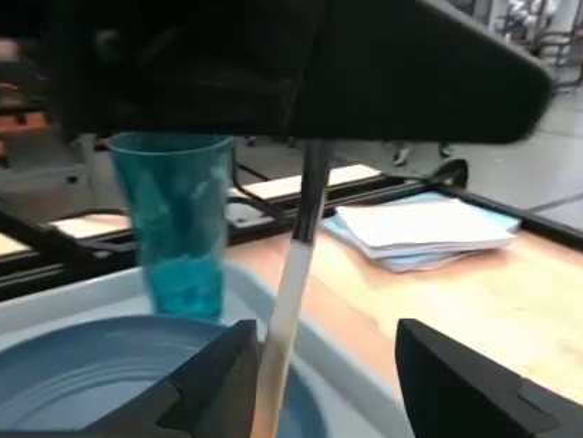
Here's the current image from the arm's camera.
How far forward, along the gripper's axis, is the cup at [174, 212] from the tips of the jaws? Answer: 22.9 cm
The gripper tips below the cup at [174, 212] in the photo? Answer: yes
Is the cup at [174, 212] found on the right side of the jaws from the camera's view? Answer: no
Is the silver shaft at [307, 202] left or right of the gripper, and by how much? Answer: 0.5 cm to the left
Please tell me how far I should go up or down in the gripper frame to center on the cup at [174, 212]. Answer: 3.0 cm down
